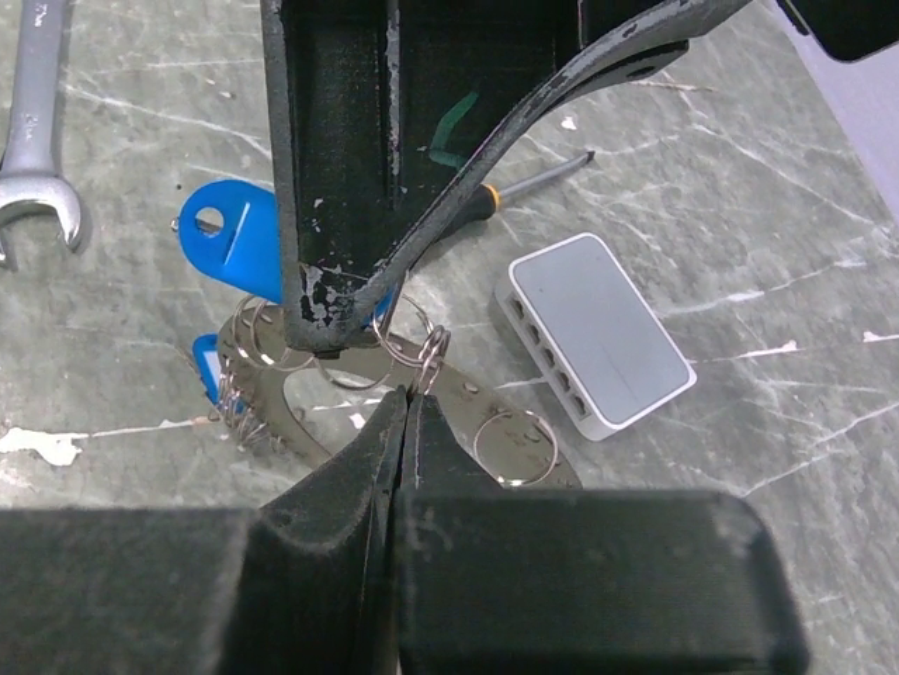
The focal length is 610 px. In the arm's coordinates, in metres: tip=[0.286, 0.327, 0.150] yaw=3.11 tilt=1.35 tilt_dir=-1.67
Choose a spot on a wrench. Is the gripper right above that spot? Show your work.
Wrench: pixel (28, 153)
Going straight down, the gripper lands at: (336, 514)
Gap right in the image ~ -0.163 m
Gap up in the image ~ 0.160 m
Image right, in the arm's axes = (cos(yaw), sin(yaw)) = (cos(3.11), sin(3.11)) = (-1.000, 0.032)
Image up, in the arm's axes = (-sin(yaw), cos(yaw)) = (-0.032, -1.000)
Move = gap right * image right + gap up * image up = -0.163 * (-1.000, 0.032) + 0.160 * (-0.032, -1.000) = (0.158, -0.165) m
New position = tip + move = (0.286, 0.327) + (0.158, -0.165) = (0.444, 0.162) m
Distance to move = sqrt(0.158**2 + (-0.165)**2) = 0.228 m
Lined up (within 0.02 m)? 0.228 >= 0.02, so no
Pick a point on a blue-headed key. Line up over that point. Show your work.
Blue-headed key: pixel (231, 231)
Going straight down, the gripper lands at: (336, 514)
Gap right in the image ~ -0.047 m
Gap up in the image ~ 0.029 m
Image right, in the arm's axes = (cos(yaw), sin(yaw)) = (cos(3.11), sin(3.11)) = (-1.000, 0.032)
Image up, in the arm's axes = (-sin(yaw), cos(yaw)) = (-0.032, -1.000)
Move = gap right * image right + gap up * image up = -0.047 * (-1.000, 0.032) + 0.029 * (-0.032, -1.000) = (0.046, -0.031) m
New position = tip + move = (0.286, 0.327) + (0.046, -0.031) = (0.332, 0.296) m
Distance to move = sqrt(0.046**2 + (-0.031)**2) = 0.055 m
Lined up already (within 0.02 m)? 0.055 >= 0.02, so no
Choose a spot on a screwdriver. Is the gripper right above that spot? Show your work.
Screwdriver: pixel (540, 173)
Going straight down, the gripper lands at: (336, 514)
Gap right in the image ~ 0.111 m
Gap up in the image ~ 0.213 m
Image right, in the arm's axes = (cos(yaw), sin(yaw)) = (cos(3.11), sin(3.11)) = (-1.000, 0.032)
Image up, in the arm's axes = (-sin(yaw), cos(yaw)) = (-0.032, -1.000)
Move = gap right * image right + gap up * image up = 0.111 * (-1.000, 0.032) + 0.213 * (-0.032, -1.000) = (-0.118, -0.209) m
New position = tip + move = (0.286, 0.327) + (-0.118, -0.209) = (0.168, 0.118) m
Distance to move = sqrt((-0.118)**2 + (-0.209)**2) = 0.240 m
Lined up (within 0.02 m)? 0.240 >= 0.02, so no
